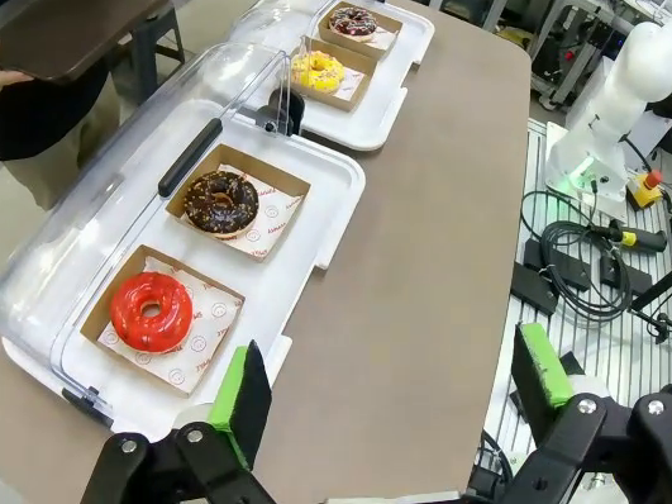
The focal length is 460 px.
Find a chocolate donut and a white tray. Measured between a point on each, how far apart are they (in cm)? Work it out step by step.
Chocolate donut: at (220, 201), depth ≈ 55.7 cm
White tray: at (142, 405), depth ≈ 40.9 cm
Difference in the image plane ≈ 21.7 cm
Depth difference = 55.7 - 40.9 = 14.8 cm
Distance = √(difference in the image plane² + depth difference²) = √(21.7² + 14.8²) = 26.3 cm
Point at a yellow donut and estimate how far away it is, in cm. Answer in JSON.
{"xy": [317, 70], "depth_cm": 75.5}
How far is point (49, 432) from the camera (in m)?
0.38
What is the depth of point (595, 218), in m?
0.93
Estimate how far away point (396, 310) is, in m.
0.56
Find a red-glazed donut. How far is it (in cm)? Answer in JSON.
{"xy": [151, 334], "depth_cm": 43.6}
